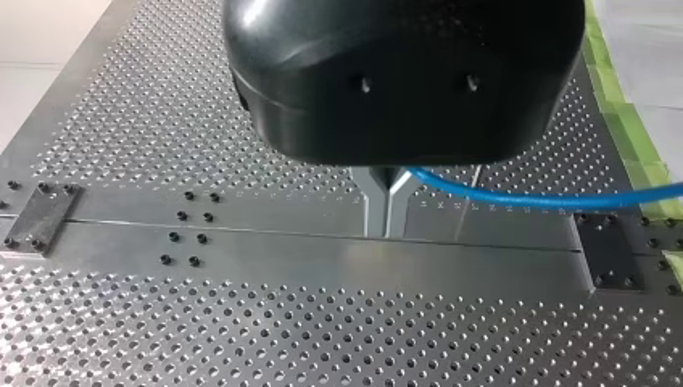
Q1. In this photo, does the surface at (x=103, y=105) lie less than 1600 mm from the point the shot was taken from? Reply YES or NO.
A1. YES.

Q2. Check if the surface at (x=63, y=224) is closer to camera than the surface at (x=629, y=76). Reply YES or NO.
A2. YES.

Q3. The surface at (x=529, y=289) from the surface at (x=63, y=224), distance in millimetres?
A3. 511 mm.

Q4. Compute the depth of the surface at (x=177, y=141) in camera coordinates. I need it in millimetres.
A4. 640 mm.

